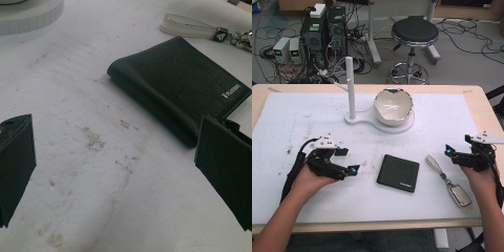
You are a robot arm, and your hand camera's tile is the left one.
[request] Tell me if the wallet @ <182, 88> is nearer to the camera than 110 millimeters.
Options: No | Yes
[reply] No
[request] How long would a straight line from the spot at <92, 69> to the wallet @ <182, 88> be?
Options: 48 millimeters | 28 millimeters | 82 millimeters | 16 millimeters
[reply] 82 millimeters
[request] 210 millimeters — is the spot at <18, 218> closer than that to the camera?
Options: Yes | No
[reply] Yes
[request] Tell me how far into the scene the spot at <218, 89> sits, measured from the camera.
Options: 220 millimeters | 25 millimeters | 106 millimeters | 51 millimeters
[reply] 220 millimeters
